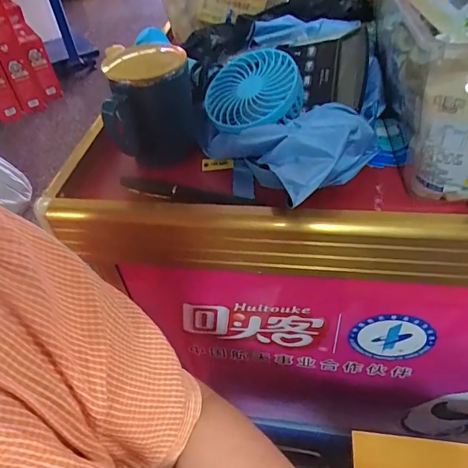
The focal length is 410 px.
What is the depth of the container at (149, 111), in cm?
42.1
